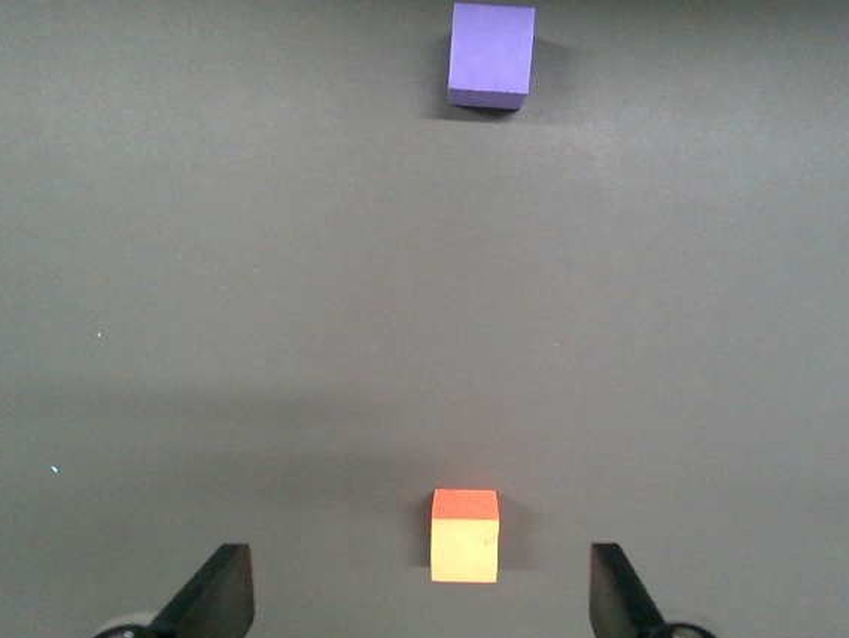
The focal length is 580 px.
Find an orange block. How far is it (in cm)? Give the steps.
Pixel: (465, 537)
Edges: (464, 489), (464, 583)
Apparent span = 583 - 489 = 94 px
Real span: about 8.5 cm
Depth = focal length * real span / apparent span = 580 * 8.5 / 94 = 52.4 cm
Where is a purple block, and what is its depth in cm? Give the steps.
Pixel: (492, 54)
Edges: (450, 54), (532, 59)
Apparent span = sqrt((532 - 450)^2 + (59 - 54)^2) = 82 px
Real span: about 6.2 cm
Depth = focal length * real span / apparent span = 580 * 6.2 / 82 = 43.9 cm
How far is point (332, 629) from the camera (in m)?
0.600
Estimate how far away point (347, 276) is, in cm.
52.5
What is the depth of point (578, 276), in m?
0.520
